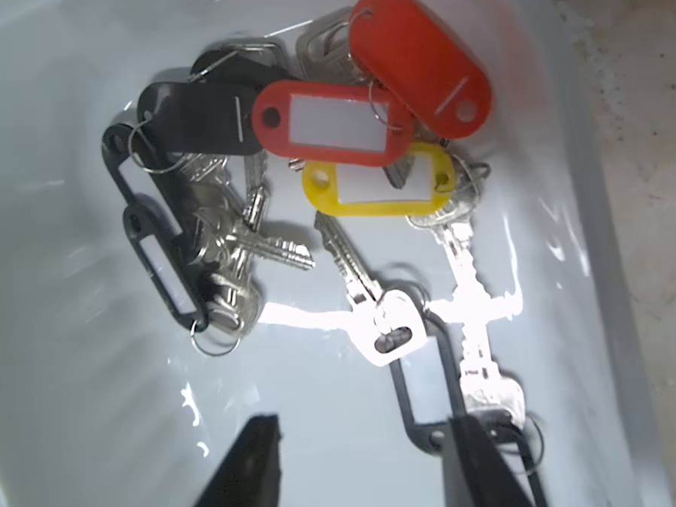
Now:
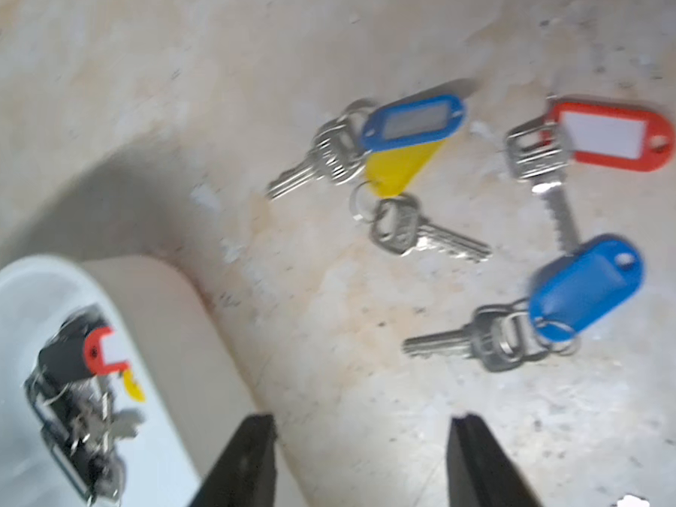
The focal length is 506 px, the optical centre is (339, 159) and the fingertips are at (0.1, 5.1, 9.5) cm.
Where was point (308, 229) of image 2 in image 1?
out of view
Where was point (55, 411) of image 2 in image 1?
[160, 188]
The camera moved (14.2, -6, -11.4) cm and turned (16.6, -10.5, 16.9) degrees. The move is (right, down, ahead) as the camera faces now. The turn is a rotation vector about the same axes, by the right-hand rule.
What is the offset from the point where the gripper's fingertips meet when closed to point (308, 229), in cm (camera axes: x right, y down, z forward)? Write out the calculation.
Match in image 1: out of view, so can't triangulate
Depth ~ 24.2 cm
Right of the camera ~ -1.5 cm
Down from the camera ~ 3.1 cm
Offset = (right, down, depth) - fingertips = (-1.5, 3.1, 24.2) - (0.1, 5.1, 9.5) = (-1.6, -2.0, 14.7) cm
Would closing now pinch that exact spot? no
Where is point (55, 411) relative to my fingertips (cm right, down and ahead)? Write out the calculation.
Match in image 1: (160, 188)
Lens distortion: small
With the camera's turn undone = (160, 188) rotated by (-16.6, 10.5, -16.9) degrees = (288, 375)
Disparity in x = 288 - 55 = 233 px
Pixels from centre = 288 - 339 = -51 px
Depth = (focal length * move right - pixels from centre * move ahead) / disparity = (506 * 14.2 - (-51) * (-11.4)) / 233 = (7185.2 - 581.4) / 233 = 6603.8 / 233 = 28.3 cm
Right of the camera ~ -15.9 cm
Down from the camera ~ 13.2 cm
Offset = (right, down, depth) - fingertips = (-15.9, 13.2, 28.3) - (0.1, 5.1, 9.5) = (-16.0, 8.1, 18.8) cm
Would closing now pinch that exact spot? no
